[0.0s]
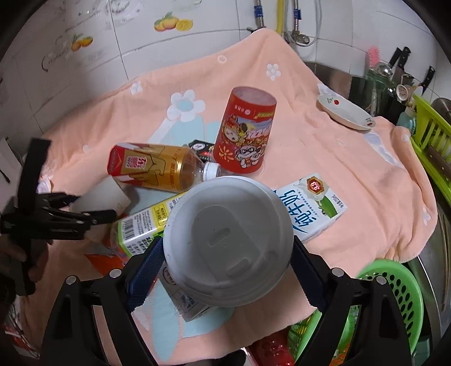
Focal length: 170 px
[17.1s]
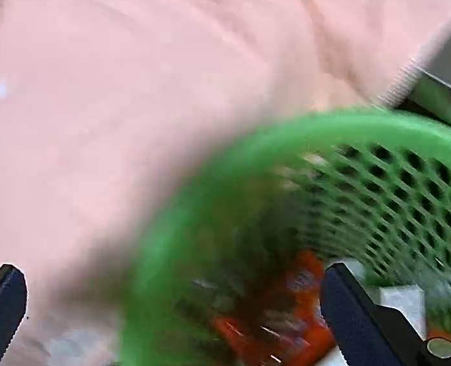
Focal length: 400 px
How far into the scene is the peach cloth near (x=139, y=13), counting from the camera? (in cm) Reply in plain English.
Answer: It's about 25.7 centimetres away.
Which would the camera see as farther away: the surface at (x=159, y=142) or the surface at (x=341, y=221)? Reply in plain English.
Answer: I think the surface at (x=341, y=221).
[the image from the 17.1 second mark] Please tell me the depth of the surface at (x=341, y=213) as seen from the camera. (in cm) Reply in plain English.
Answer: The depth is 32.3 centimetres.
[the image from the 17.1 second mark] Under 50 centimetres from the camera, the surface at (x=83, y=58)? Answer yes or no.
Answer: Yes.
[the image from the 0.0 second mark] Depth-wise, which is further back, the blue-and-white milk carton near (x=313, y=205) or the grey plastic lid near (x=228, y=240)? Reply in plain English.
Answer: The blue-and-white milk carton sits farther back.
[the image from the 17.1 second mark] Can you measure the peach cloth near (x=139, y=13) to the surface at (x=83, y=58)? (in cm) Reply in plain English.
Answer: The distance is about 5.2 centimetres.
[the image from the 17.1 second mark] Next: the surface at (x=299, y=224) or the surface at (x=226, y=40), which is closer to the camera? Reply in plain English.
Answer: The surface at (x=226, y=40) is the nearer one.
